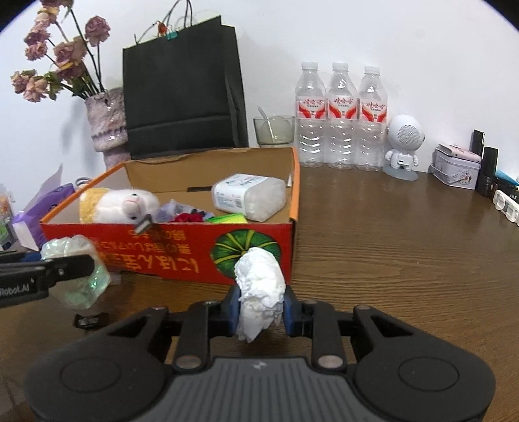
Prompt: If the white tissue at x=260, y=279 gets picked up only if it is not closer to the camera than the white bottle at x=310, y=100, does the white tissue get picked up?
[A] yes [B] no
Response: [B]

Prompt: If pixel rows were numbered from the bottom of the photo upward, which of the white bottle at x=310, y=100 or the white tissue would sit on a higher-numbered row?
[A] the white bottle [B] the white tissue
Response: [A]

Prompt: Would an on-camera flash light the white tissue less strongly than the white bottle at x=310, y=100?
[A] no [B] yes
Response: [A]

